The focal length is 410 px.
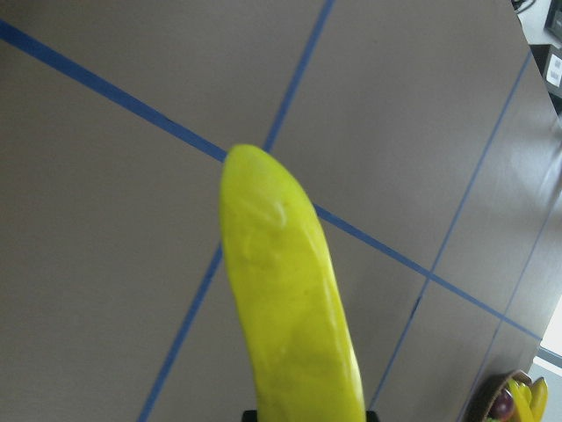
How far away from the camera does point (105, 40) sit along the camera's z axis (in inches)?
10.81

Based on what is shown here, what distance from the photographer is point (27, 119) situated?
259 mm

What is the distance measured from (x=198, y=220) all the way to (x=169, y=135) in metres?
0.08

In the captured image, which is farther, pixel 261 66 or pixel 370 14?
pixel 370 14

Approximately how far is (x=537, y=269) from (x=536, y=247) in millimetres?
81

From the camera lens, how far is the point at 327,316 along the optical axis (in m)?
0.14

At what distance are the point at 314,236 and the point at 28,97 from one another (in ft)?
0.72

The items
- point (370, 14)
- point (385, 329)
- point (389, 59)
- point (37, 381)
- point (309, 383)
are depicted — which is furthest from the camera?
point (385, 329)

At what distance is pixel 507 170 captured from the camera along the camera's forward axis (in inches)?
28.36

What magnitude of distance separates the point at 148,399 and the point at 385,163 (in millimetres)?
364

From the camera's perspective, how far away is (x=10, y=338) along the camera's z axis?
0.29 m

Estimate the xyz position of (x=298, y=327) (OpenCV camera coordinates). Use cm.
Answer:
(0.6, 4.1, 14.4)

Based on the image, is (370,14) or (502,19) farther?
(502,19)

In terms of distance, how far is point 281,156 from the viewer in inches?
15.57

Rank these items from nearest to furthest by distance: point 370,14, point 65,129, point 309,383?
point 309,383
point 65,129
point 370,14

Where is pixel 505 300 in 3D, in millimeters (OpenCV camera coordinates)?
(494, 193, 896)

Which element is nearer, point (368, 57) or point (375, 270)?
point (368, 57)

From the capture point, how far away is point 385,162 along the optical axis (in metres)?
0.50

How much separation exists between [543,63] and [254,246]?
0.90 meters

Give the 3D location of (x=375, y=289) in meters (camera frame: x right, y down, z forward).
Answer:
(0.130, 0.106, 0.562)

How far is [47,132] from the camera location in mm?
268

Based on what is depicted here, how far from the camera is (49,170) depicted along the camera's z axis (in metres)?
0.28

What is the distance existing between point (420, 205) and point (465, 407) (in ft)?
2.02
